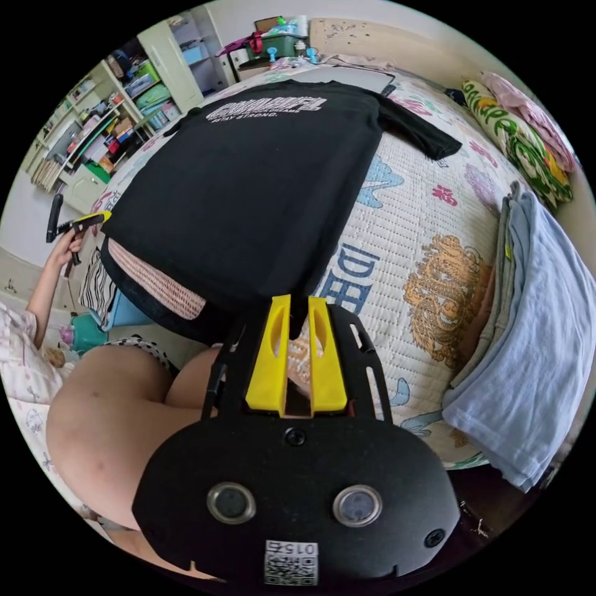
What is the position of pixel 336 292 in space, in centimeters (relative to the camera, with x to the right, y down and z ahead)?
(8.7, -2.8, 35.5)

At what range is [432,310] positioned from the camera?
0.32m

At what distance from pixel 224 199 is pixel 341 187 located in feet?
0.95

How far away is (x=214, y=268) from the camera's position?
0.35 meters

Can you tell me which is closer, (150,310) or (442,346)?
(442,346)

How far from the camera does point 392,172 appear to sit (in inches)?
15.21

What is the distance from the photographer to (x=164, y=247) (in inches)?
14.55

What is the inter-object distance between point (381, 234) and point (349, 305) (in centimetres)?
18.9

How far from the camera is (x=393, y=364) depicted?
31.3cm

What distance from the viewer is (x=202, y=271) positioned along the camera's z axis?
1.170ft

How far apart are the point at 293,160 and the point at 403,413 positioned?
26.70 inches

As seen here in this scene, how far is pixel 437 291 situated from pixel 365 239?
0.684 feet

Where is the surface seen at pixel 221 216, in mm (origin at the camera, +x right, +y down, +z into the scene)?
(-172, -210, 364)

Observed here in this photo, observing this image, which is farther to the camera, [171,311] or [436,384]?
[171,311]

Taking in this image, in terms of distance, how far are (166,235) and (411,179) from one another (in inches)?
28.84

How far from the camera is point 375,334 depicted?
0.33 metres

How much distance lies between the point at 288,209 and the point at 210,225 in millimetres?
189

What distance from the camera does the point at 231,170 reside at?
1.253ft

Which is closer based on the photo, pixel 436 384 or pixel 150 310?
pixel 436 384

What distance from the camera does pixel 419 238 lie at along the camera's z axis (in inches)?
13.72

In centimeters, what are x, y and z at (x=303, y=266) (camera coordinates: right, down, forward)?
(1.8, -8.0, 34.8)
